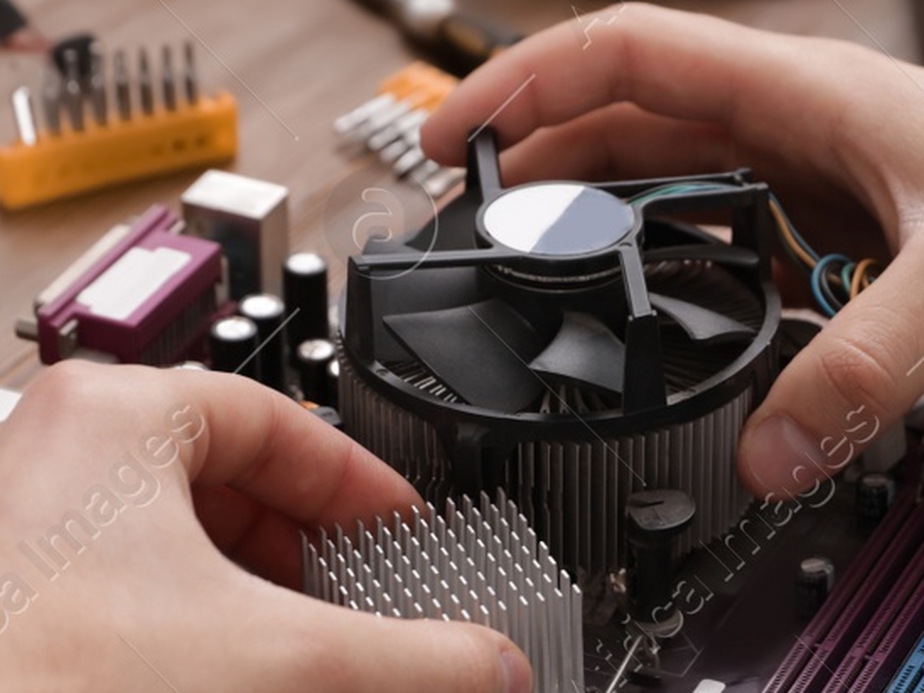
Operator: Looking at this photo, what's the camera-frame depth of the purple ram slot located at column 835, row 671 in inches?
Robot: 25.1
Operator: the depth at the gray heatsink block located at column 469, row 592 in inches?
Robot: 24.3
